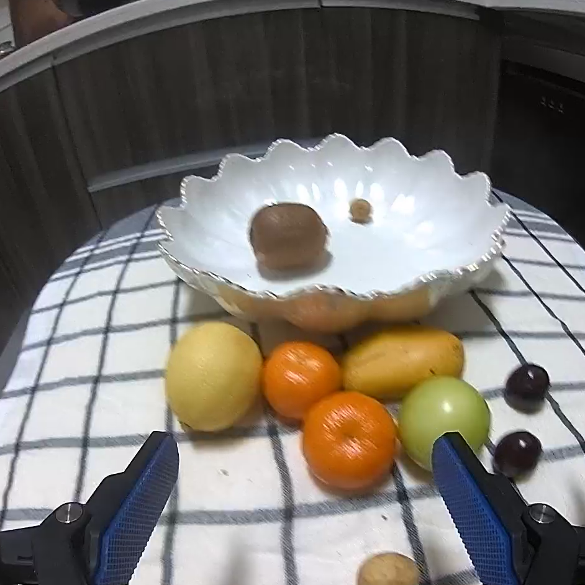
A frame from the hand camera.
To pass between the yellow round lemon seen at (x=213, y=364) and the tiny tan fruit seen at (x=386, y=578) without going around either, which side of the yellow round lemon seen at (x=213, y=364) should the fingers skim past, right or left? right
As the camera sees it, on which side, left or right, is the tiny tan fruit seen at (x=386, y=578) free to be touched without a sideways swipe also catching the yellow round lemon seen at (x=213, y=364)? right
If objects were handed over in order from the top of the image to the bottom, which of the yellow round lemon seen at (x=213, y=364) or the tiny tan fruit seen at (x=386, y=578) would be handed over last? the tiny tan fruit
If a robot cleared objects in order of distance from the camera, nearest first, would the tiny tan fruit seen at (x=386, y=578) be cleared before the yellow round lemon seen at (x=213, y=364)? yes
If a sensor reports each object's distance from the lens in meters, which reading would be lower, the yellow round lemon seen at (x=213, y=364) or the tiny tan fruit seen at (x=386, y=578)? the tiny tan fruit
